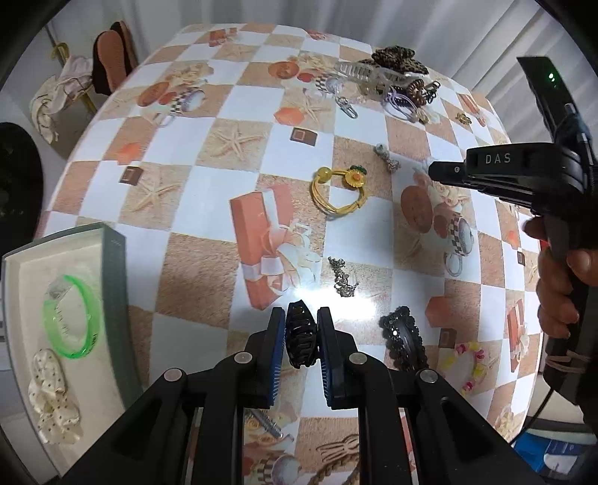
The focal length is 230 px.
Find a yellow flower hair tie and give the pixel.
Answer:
(340, 190)

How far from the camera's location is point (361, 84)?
25.0 centimetres

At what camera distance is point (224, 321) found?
0.526 feet

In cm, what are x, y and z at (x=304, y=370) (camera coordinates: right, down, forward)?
(0.3, 8.9, 16.1)

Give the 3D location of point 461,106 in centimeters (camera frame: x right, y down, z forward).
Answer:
(31.0, -28.9, 29.5)

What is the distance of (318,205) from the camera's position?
0.19 m

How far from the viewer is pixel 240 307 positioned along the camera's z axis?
16.5 centimetres

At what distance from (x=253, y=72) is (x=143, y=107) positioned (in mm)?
149

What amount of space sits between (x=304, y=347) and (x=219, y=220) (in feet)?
0.40

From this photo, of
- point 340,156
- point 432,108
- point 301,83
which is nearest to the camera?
point 340,156

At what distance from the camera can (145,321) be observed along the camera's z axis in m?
0.15

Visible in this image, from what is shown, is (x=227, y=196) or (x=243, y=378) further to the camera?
(x=227, y=196)

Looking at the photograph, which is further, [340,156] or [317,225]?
[340,156]

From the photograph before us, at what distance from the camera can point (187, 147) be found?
0.19 m

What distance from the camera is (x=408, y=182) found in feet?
0.71

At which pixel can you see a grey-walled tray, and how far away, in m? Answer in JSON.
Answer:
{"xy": [112, 298], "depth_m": 0.126}

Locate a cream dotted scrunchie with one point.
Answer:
[52, 403]

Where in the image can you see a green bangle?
(71, 317)

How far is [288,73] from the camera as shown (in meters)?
0.23

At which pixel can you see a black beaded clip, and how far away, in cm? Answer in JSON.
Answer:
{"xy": [403, 339], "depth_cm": 17.0}

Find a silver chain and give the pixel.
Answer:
[342,278]

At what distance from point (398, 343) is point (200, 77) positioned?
0.38m

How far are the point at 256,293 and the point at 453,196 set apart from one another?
0.24m
